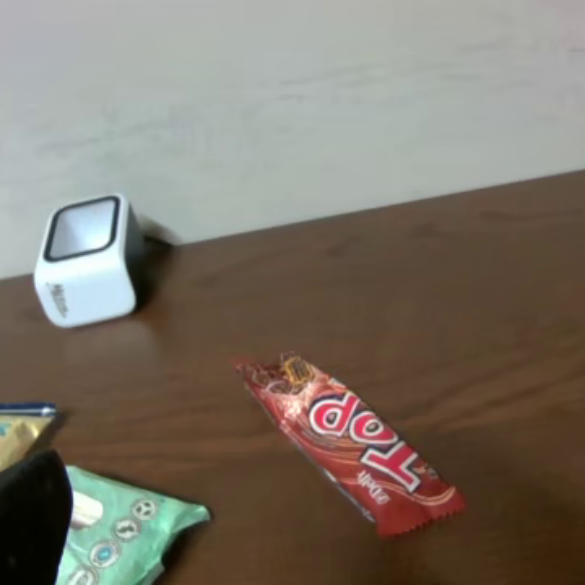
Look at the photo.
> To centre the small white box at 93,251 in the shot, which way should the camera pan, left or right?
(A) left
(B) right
A
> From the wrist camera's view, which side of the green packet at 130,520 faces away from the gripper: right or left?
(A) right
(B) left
B
